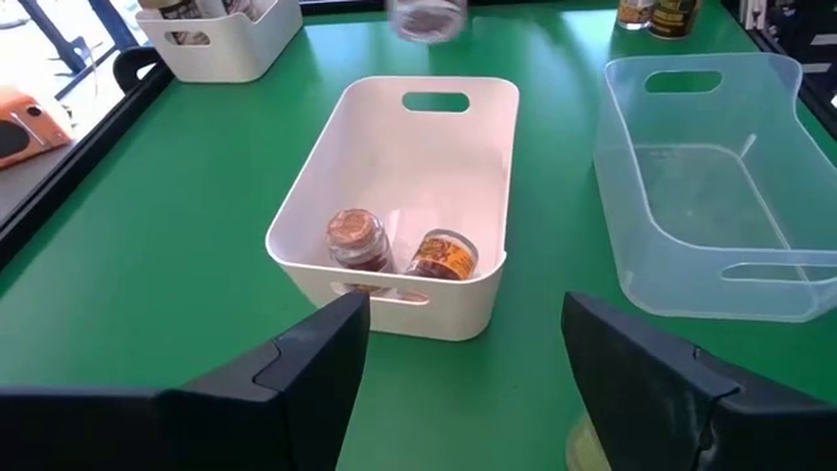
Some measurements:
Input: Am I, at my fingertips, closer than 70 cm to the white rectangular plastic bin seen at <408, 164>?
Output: Yes
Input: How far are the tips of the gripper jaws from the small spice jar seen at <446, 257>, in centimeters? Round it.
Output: Roughly 16 cm.
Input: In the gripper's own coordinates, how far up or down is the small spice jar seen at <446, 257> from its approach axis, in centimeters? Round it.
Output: Down: 5 cm.
